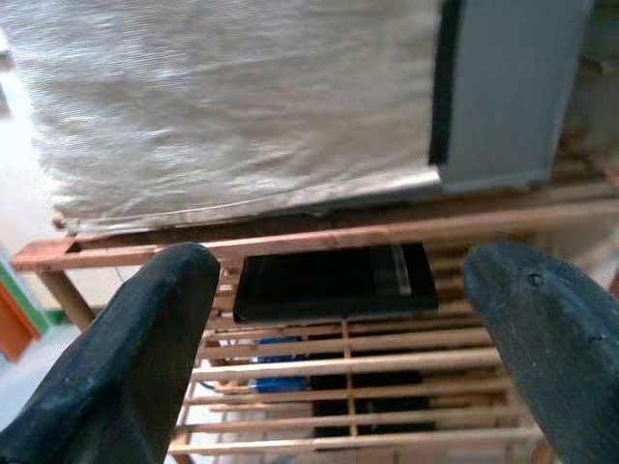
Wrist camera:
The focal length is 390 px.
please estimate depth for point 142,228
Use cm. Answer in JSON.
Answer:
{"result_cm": 36.9}
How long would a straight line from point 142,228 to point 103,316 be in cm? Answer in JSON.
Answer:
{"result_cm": 32.7}
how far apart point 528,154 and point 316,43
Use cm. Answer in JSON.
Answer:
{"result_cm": 20.5}
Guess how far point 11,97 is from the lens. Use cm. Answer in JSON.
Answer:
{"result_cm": 30.9}
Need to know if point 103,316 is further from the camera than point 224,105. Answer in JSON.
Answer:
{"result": false}
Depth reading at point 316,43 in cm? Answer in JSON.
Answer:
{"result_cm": 28.6}
